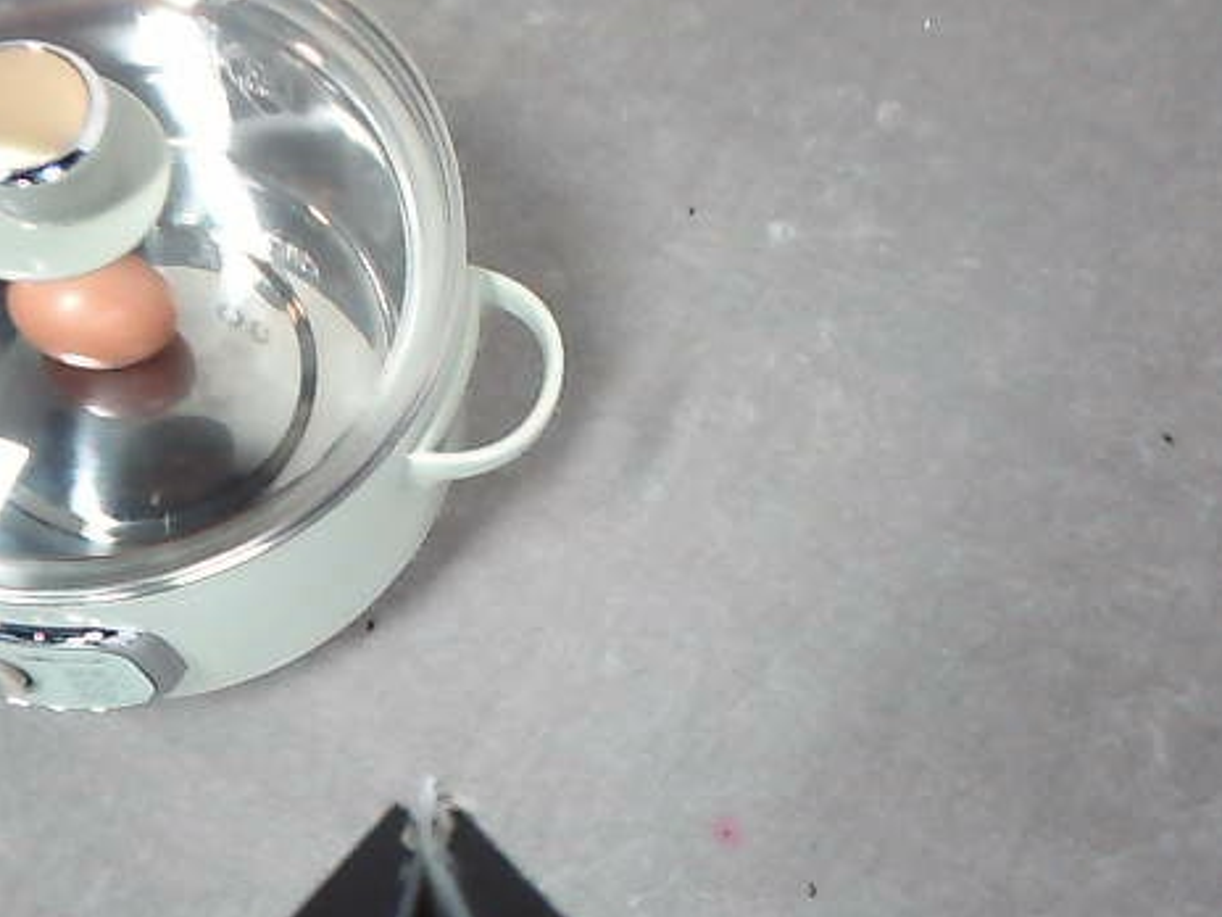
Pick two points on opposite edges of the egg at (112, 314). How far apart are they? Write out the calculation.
Real span ≈ 5.4 cm
Endpoints: (22, 336), (173, 300)
Span in pixels = √((173 - 22)² + (336 - 300)²) = 155 px
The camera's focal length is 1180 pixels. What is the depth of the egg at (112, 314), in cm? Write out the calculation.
Depth = focal length · real span / span in pixels = 1180 · 5.4 / 155 = 41.1 cm
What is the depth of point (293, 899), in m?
0.44
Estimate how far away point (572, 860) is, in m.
0.45
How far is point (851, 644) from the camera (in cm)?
47.3
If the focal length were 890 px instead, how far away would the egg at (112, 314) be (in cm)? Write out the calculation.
Depth = focal length · real span / span in pixels = 890 · 5.4 / 155 = 31.0 cm
